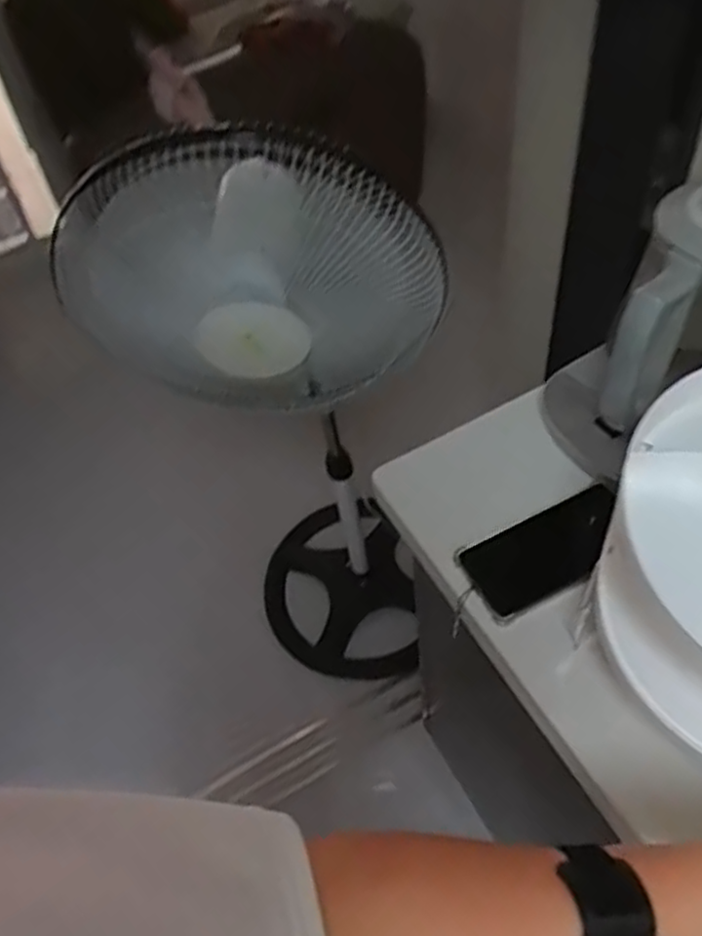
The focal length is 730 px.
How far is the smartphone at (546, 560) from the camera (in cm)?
65.0
